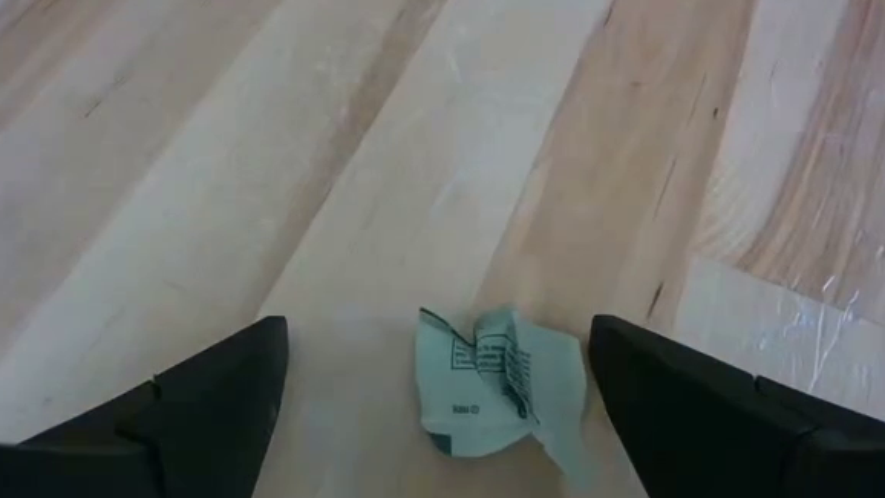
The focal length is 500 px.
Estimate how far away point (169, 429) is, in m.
0.062
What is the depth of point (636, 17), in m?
0.146
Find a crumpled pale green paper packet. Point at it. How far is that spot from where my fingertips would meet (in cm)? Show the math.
Where the fingertips would meet: pixel (452, 343), depth ≈ 10.9 cm
Crumpled pale green paper packet: pixel (499, 379), depth ≈ 9.9 cm
Ahead = object depth - fingertip depth = 9.9 - 10.9 = -1.0 cm
Right of the fingertips ≈ 0.8 cm
Down from the fingertips ≈ 0.5 cm
Straight-line distance = √(ahead² + right² + down²) = √((-1.0)² + 0.8² + 0.5²) = 1.4 cm
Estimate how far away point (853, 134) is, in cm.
13.0
